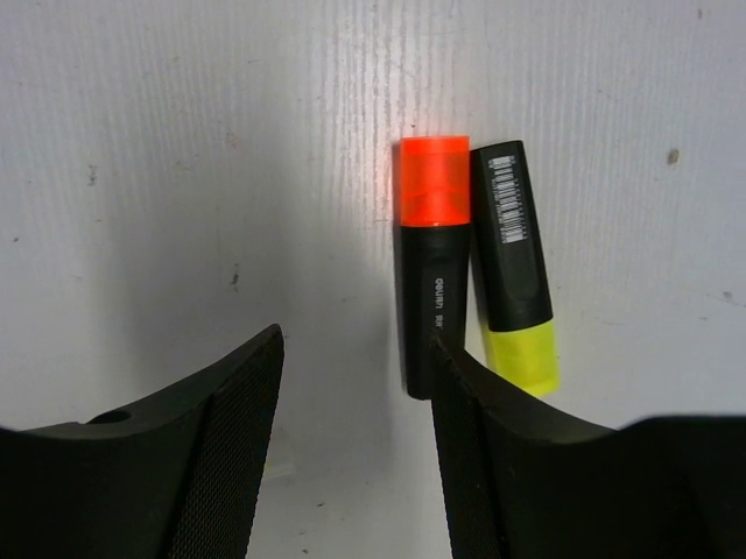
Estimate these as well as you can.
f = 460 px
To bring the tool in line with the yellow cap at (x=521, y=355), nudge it right.
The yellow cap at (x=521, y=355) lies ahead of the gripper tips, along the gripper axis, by fifteen millimetres.
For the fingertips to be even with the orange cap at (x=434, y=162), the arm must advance fifty-eight millimetres.
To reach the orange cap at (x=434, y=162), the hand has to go right.
